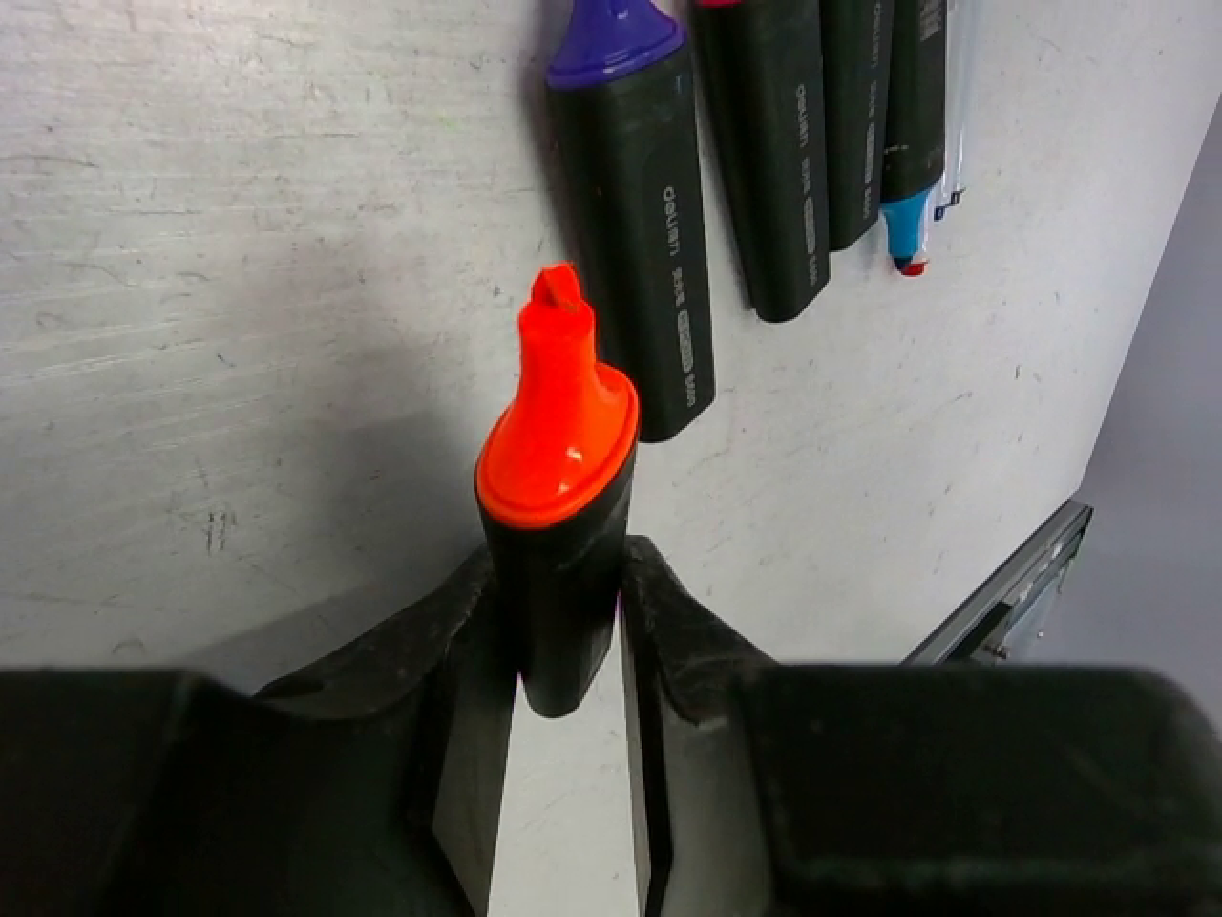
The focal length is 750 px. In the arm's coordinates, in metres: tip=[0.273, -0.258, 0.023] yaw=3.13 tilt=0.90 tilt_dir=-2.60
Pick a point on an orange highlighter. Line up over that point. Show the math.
Orange highlighter: at (554, 472)
Going straight down, the gripper lands at: (535, 532)
Gap right in the image ≈ -0.032 m, ignoring height (the point only appears right of the landing spot because of the viewpoint)
Gap up in the image ≈ 0.041 m
Image right, in the arm's axes = (cos(yaw), sin(yaw)) = (cos(3.13), sin(3.13)) = (-1.000, 0.012)
Image up, in the arm's axes = (-sin(yaw), cos(yaw)) = (-0.012, -1.000)
Move = gap right · image right + gap up · image up = -0.032 · (-1.000, 0.012) + 0.041 · (-0.012, -1.000) = (0.032, -0.041) m
Goal = tip + move = (0.273, -0.258) + (0.032, -0.041) = (0.305, -0.299) m
Length of the move = √(0.032² + (-0.041)²) = 0.052 m
Lined up before the move (within 0.02 m)? 0.052 ≥ 0.02, so no
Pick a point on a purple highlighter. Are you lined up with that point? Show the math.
Purple highlighter: at (621, 100)
Going straight down, the gripper lands at: (535, 532)
Gap right in the image ≈ 0.006 m
Gap up in the image ≈ 0.080 m
Image right, in the arm's axes = (cos(yaw), sin(yaw)) = (cos(3.13), sin(3.13)) = (-1.000, 0.012)
Image up, in the arm's axes = (-sin(yaw), cos(yaw)) = (-0.012, -1.000)
Move = gap right · image right + gap up · image up = 0.006 · (-1.000, 0.012) + 0.080 · (-0.012, -1.000) = (-0.007, -0.080) m
Goal = tip + move = (0.273, -0.258) + (-0.007, -0.080) = (0.266, -0.338) m
Length of the move = √((-0.007)² + (-0.080)²) = 0.080 m
Lined up (within 0.02 m)? 0.080 ≥ 0.02, so no
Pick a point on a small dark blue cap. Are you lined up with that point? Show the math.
Small dark blue cap: at (617, 37)
Going straight down, the gripper lands at: (535, 532)
Gap right in the image ≈ 0.007 m
Gap up in the image ≈ 0.089 m
Image right, in the arm's axes = (cos(yaw), sin(yaw)) = (cos(3.13), sin(3.13)) = (-1.000, 0.012)
Image up, in the arm's axes = (-sin(yaw), cos(yaw)) = (-0.012, -1.000)
Move = gap right · image right + gap up · image up = 0.007 · (-1.000, 0.012) + 0.089 · (-0.012, -1.000) = (-0.008, -0.089) m
Goal = tip + move = (0.273, -0.258) + (-0.008, -0.089) = (0.265, -0.347) m
Length of the move = √((-0.008)² + (-0.089)²) = 0.089 m
Lined up (within 0.02 m)? 0.089 ≥ 0.02, so no
